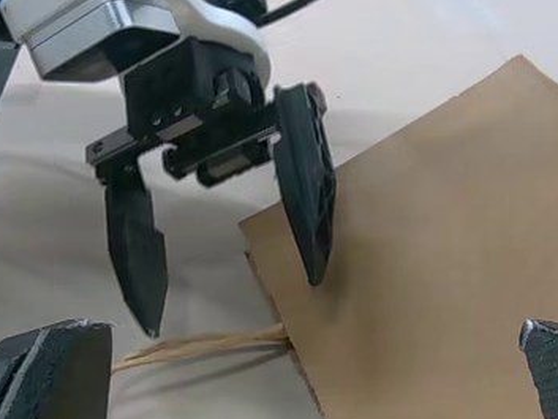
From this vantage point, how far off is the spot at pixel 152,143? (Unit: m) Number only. 0.252
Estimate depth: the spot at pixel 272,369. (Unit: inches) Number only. 9.7
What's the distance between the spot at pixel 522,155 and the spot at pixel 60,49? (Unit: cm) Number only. 18.3
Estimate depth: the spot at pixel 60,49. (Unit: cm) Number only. 19.9
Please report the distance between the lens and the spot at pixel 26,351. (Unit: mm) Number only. 73
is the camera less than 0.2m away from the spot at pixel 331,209 No
